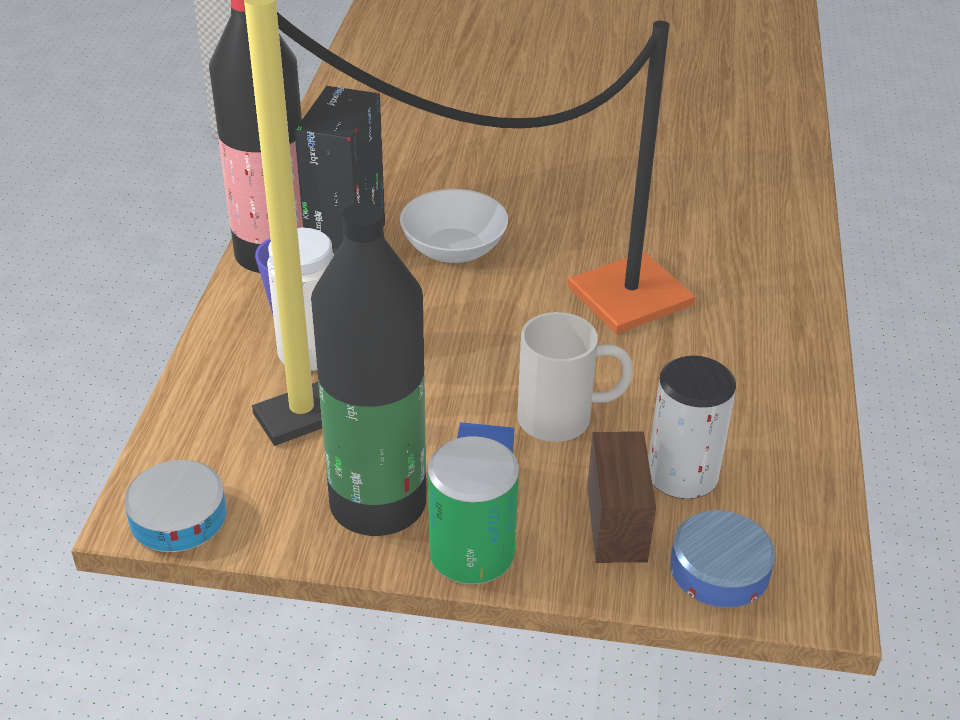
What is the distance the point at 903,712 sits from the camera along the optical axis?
6.191 ft

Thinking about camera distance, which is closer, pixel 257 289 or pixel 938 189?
pixel 257 289

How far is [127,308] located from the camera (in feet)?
8.43

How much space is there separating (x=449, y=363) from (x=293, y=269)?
245 mm

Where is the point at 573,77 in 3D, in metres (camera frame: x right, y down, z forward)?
(0.128, -0.386, 1.773)

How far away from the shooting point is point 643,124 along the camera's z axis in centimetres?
126.3

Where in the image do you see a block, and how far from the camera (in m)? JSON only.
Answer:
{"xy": [620, 497], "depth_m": 1.087}

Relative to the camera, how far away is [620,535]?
1.10 m

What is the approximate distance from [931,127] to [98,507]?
254.1 cm

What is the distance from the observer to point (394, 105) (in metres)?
1.71

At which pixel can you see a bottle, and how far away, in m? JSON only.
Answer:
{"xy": [371, 380], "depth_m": 1.023}

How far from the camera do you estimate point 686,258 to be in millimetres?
1461

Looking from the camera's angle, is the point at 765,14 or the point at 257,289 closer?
the point at 257,289

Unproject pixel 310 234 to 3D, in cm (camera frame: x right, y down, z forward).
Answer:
(-16.3, -12.1, 124.9)

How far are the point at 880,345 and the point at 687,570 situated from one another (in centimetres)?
157.3

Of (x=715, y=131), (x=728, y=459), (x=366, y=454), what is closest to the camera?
(x=366, y=454)

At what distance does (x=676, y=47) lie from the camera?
1843 mm

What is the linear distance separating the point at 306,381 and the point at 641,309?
0.37m

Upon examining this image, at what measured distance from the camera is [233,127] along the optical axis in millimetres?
1313
